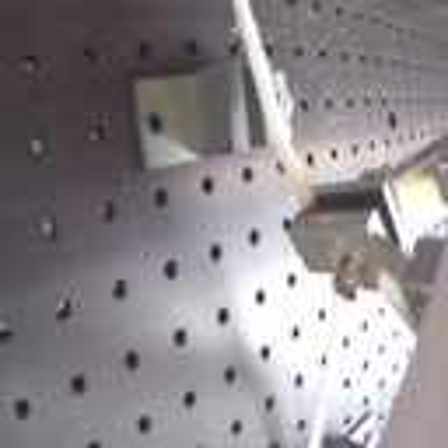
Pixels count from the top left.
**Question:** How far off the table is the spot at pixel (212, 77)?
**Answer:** 1.8 centimeters

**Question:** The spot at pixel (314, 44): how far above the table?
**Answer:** 0.0 centimeters

